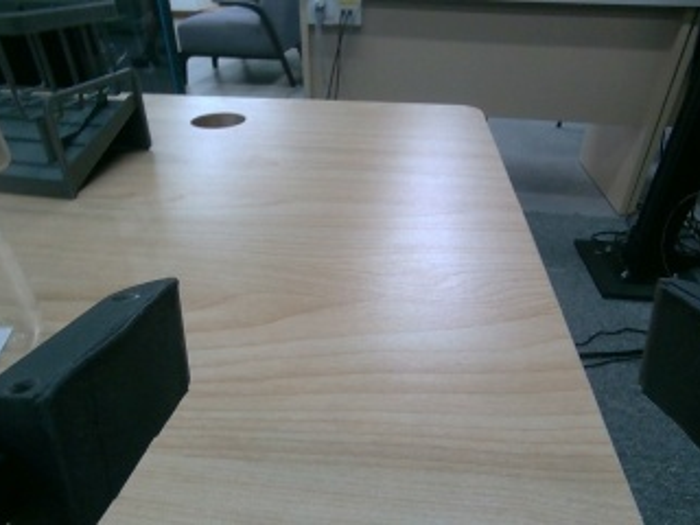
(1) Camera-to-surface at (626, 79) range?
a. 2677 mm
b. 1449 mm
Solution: b
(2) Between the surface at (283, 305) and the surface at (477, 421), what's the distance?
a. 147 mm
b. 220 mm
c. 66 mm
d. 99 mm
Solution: d
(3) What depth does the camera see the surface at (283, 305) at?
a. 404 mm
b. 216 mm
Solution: b
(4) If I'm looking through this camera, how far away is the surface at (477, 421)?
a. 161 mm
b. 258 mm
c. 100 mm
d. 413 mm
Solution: a
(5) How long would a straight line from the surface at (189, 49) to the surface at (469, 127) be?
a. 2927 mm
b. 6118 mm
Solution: a
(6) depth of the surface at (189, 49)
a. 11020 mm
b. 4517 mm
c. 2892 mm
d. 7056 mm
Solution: c
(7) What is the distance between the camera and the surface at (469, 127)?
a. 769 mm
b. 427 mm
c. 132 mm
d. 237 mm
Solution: b
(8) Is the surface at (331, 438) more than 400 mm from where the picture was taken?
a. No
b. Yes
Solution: a
